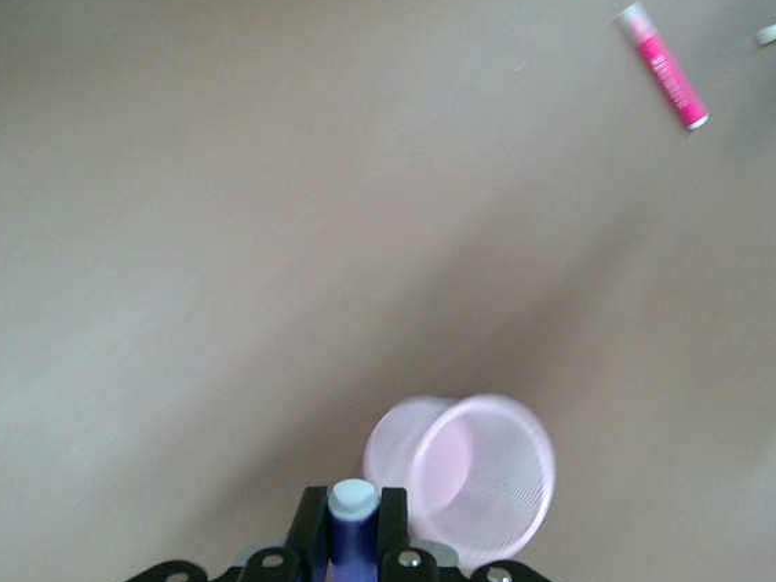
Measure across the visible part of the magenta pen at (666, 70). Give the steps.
Real size ≈ 13.4 cm
Edges: (627, 7), (700, 124)
Apparent size = √((700 - 627)² + (124 - 7)²) = 138 px
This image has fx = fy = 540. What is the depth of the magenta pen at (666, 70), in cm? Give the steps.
Distance = focal length × real size / apparent size = 540 × 13.4 / 138 = 52.4 cm
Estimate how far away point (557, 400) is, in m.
0.43
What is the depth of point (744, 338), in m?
0.52
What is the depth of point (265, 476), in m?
0.35
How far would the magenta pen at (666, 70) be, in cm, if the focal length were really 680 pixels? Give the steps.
Distance = focal length × real size / apparent size = 680 × 13.4 / 138 = 66.0 cm
